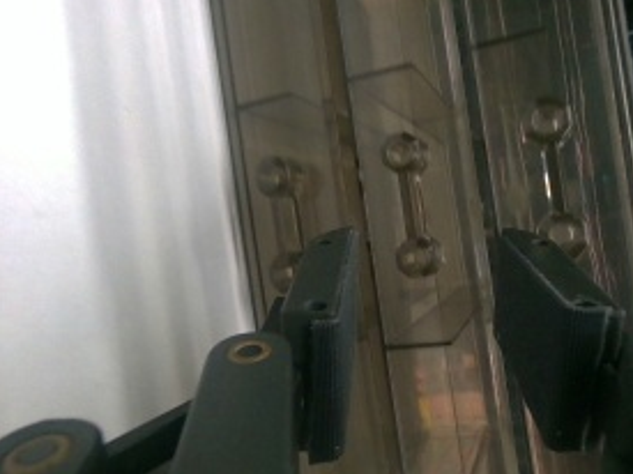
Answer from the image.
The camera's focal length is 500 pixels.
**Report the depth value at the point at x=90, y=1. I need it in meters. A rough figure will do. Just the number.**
0.11

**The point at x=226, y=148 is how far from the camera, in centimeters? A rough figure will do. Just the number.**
15

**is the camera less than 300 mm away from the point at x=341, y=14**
yes

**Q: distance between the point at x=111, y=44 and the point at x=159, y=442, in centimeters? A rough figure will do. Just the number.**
9

